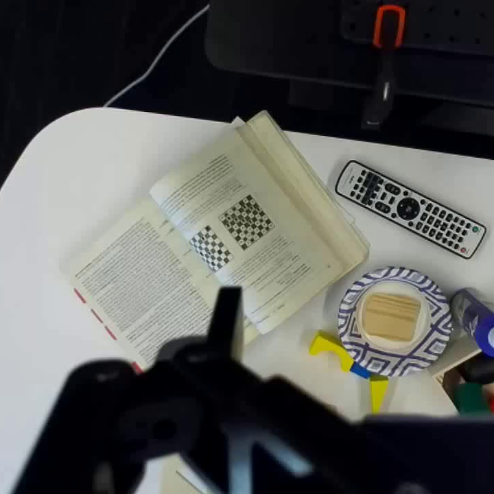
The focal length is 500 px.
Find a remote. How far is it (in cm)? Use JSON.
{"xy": [371, 189], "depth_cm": 67.2}
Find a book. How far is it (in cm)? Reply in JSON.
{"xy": [240, 224], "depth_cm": 63.9}
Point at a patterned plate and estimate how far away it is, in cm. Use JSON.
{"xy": [392, 362], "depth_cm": 66.9}
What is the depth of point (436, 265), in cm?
70.2
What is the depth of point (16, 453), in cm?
74.3
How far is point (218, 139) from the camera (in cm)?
65.6
